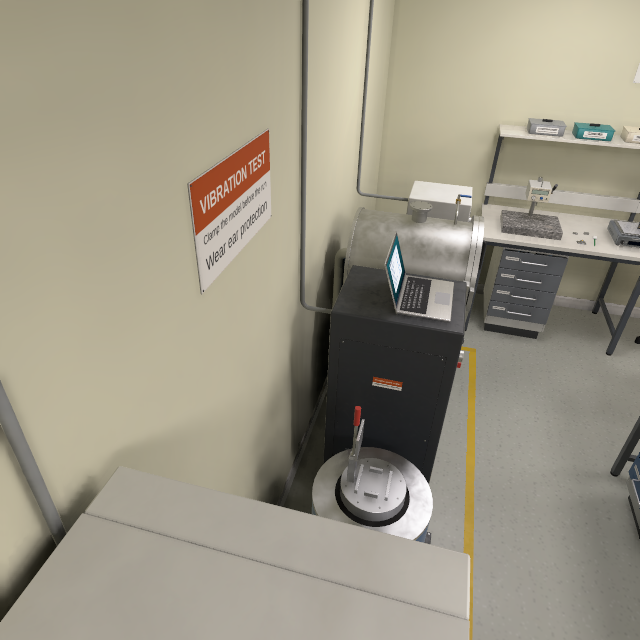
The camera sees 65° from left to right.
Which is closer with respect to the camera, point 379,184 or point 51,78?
point 51,78

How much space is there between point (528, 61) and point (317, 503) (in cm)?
341.8

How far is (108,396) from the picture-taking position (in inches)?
39.32

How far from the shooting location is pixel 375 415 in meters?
2.354

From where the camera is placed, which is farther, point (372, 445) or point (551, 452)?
point (551, 452)

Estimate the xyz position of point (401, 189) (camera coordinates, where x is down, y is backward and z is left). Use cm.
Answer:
(-113.3, -436.6, -70.8)

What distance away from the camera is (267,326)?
195.5cm

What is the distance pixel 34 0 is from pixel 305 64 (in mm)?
1270

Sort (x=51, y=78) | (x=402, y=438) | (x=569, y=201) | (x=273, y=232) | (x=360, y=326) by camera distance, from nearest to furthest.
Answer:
1. (x=51, y=78)
2. (x=273, y=232)
3. (x=360, y=326)
4. (x=402, y=438)
5. (x=569, y=201)

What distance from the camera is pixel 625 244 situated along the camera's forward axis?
141.84 inches

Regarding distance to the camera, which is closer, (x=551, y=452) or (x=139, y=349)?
(x=139, y=349)

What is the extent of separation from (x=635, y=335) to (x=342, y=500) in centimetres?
344.5

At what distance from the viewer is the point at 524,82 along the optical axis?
369.9 centimetres

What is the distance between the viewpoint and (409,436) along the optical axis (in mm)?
2370

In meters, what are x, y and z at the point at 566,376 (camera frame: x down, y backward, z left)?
(0.420, -3.741, -1.834)

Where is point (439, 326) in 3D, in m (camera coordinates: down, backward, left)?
(0.026, -2.031, -0.483)

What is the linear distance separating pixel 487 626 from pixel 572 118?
3.429m

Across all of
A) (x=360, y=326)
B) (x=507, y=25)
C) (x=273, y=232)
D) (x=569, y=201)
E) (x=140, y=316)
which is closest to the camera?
(x=140, y=316)

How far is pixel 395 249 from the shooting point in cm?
217.5

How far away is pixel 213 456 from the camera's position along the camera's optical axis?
162.3 cm

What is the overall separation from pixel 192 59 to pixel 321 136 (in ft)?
4.053

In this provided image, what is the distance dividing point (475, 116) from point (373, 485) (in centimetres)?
311.5

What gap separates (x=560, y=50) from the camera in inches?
139.31
